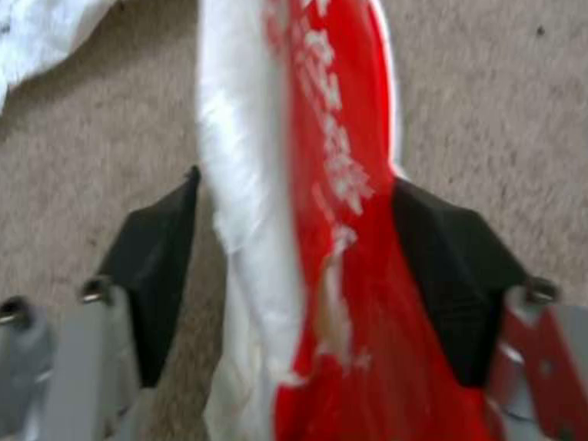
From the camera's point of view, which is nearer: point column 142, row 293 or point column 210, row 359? point column 142, row 293
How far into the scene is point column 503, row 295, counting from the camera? approx. 8.4 cm
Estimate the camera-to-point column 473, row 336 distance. approx. 8.7 cm
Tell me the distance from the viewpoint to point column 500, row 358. approx. 8.3 cm
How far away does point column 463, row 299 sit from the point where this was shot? approx. 9.0 cm
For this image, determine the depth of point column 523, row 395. approx. 8.0 cm
